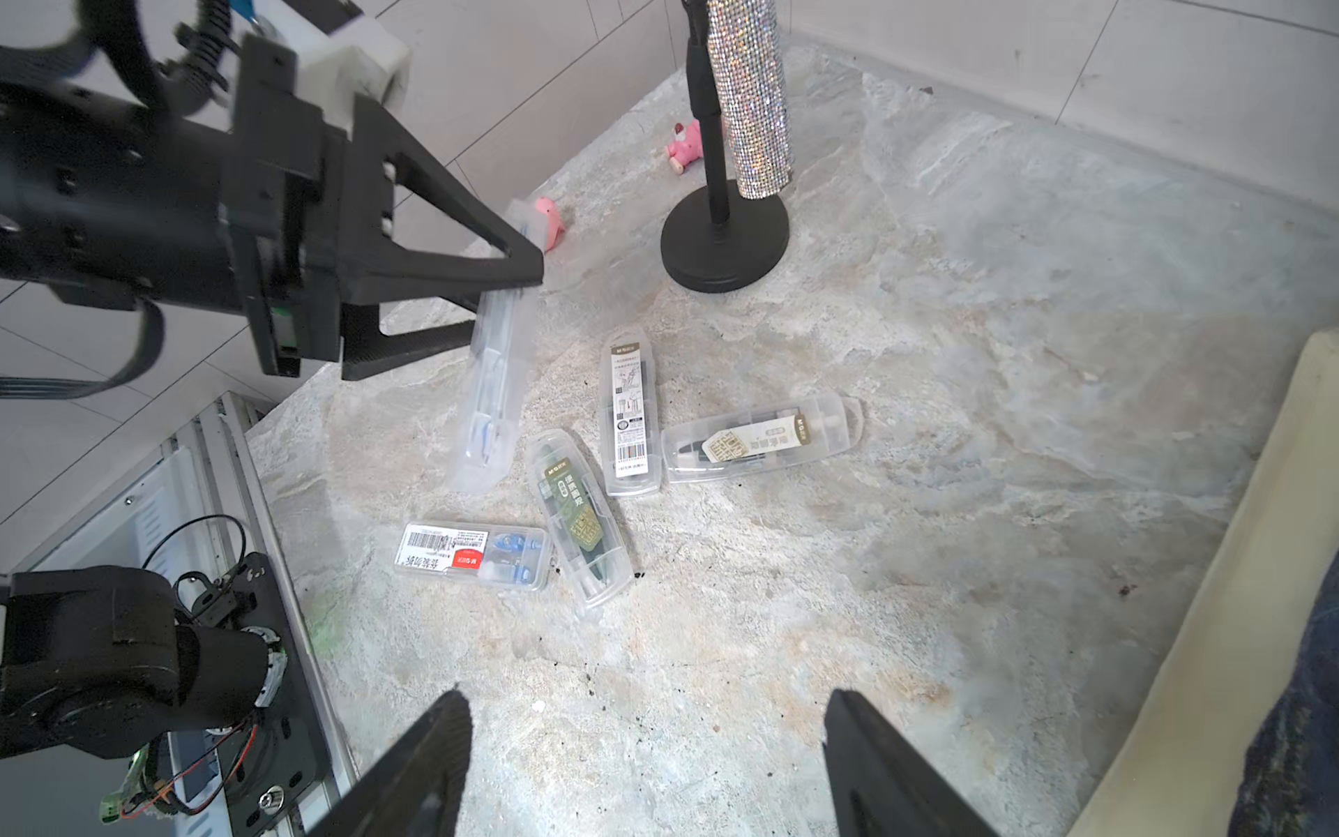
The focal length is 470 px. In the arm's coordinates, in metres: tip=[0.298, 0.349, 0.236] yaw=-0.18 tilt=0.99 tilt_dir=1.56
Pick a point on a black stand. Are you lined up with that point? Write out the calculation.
Black stand: pixel (722, 248)
Where the gripper would land if it went straight down: (741, 718)
Error right in the image ≈ 0.014 m (measured parallel to the ground, though from here the point appears left of the landing spot)
Error up in the image ≈ 0.339 m
Image right, in the arm's axes = (cos(yaw), sin(yaw)) = (cos(-0.18), sin(-0.18)) = (0.984, -0.179)
Image up, in the arm's axes = (-sin(yaw), cos(yaw)) = (0.179, 0.984)
Move = error right * image right + error up * image up = 0.014 * (0.984, -0.179) + 0.339 * (0.179, 0.984) = (0.074, 0.331) m
Goal = tip + move = (0.298, 0.349) + (0.074, 0.331) = (0.372, 0.680) m
Length of the move = sqrt(0.074^2 + 0.331^2) = 0.339 m
Lined up (within 0.02 m)? 0.339 >= 0.02, so no
